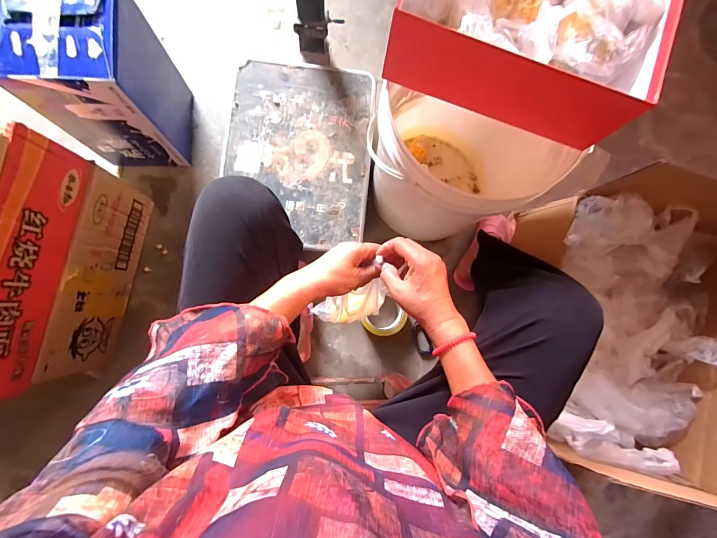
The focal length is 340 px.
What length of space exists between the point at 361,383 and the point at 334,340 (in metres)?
0.12

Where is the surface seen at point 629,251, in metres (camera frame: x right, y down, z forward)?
(0.537, -0.035, 0.669)

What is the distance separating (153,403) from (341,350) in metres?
0.53

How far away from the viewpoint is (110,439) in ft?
0.83

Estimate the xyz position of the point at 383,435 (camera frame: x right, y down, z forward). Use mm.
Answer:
(26, 174, 354)

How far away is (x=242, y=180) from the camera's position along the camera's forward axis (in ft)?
1.33

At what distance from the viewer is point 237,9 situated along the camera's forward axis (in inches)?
33.81

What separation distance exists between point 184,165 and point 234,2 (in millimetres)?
452

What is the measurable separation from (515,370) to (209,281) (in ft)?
1.18

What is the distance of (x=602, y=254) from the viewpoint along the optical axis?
0.64m

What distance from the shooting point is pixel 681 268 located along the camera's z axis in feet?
2.17

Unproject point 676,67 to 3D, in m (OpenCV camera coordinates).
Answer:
(0.925, -0.586, 0.983)

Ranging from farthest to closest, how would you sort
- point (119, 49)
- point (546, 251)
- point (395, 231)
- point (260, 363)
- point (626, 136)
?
point (626, 136)
point (395, 231)
point (546, 251)
point (119, 49)
point (260, 363)

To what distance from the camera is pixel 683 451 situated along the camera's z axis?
630 mm

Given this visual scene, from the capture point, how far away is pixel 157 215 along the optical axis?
78.2cm

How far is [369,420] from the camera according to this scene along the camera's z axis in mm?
369

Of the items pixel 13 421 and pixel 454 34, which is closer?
pixel 454 34

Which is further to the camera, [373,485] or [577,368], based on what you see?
[577,368]

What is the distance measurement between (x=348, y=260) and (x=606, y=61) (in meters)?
0.38

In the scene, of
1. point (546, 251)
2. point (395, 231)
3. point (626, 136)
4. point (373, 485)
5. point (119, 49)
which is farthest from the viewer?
point (626, 136)

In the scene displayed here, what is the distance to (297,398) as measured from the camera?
39.3 centimetres

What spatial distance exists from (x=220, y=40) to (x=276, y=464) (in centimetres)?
96.9

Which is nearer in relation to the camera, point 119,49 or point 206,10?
point 119,49
